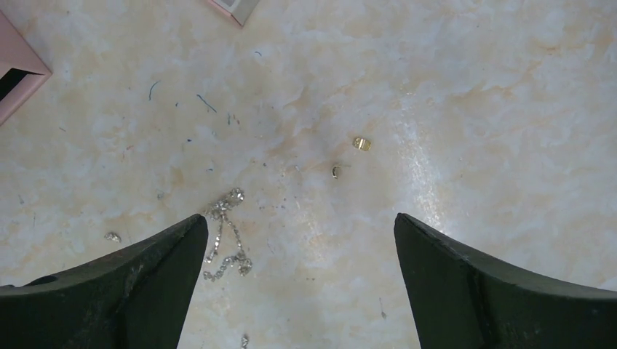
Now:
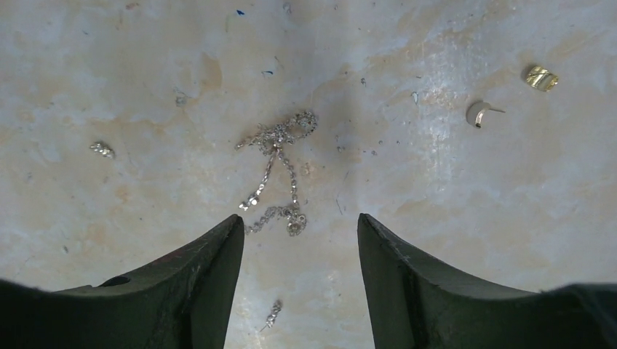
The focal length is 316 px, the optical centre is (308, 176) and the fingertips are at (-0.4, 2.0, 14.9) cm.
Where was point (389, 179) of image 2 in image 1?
[297, 223]
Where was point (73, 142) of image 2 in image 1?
[93, 236]
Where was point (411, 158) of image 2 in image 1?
[306, 205]
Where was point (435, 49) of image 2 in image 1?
[300, 139]
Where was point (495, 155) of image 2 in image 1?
[356, 193]
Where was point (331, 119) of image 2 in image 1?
[251, 191]
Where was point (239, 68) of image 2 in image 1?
[192, 170]
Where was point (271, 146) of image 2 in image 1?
[218, 214]
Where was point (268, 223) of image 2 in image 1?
[226, 270]
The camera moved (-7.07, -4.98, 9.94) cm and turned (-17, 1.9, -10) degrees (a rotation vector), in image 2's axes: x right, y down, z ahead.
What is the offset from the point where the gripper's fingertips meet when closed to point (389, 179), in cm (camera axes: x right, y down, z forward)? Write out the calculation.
Same point in image 1: (297, 223)
Lens distortion: small
With the camera's turn undone = (297, 223) rotated by (17, -1.9, 10) degrees = (287, 125)
Parallax in x = 287 - 389 = -102 px
Pixels from centre = 287 - 308 = -21 px
Depth = (focal length * move right - pixels from centre * move ahead) / parallax = (316 * (-7.07) - (-21) * 9.94) / (-102) = (-2234.12 - (-208.74)) / (-102) = -2025.38 / (-102) = 19.9 cm
Right of the camera = (x - centre x) * depth / focal length = (389 - 308) * 19.9 / 316 = 5.1 cm
Down from the camera = (y - centre y) * depth / focal length = (179 - 176) * 19.9 / 316 = 0.2 cm
Offset = (right, down, depth) - fingertips = (5.1, 0.2, 19.9) - (-0.4, 2.0, 14.9) = (5.5, -1.8, 5.0) cm
Is that point where the fingertips would close? no
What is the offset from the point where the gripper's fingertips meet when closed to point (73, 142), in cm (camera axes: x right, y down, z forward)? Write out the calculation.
Same point in image 1: (93, 236)
Lens distortion: small
With the camera's turn undone = (93, 236) rotated by (17, -1.9, 10) degrees = (77, 102)
Parallax in y = 102 - 142 = -40 px
Pixels from centre = 102 - 176 = -74 px
Depth = (focal length * move down - pixels from centre * move ahead) / parallax = (316 * (-4.98) - (-74) * 9.94) / (-40) = (-1573.68 - (-735.56)) / (-40) = -838.12 / (-40) = 21.0 cm
Right of the camera: about -15.9 cm
Down from the camera: about -2.3 cm
Offset = (right, down, depth) - fingertips = (-15.9, -2.3, 21.0) - (-0.4, 2.0, 14.9) = (-15.5, -4.3, 6.1) cm
Is that point where the fingertips would close? no
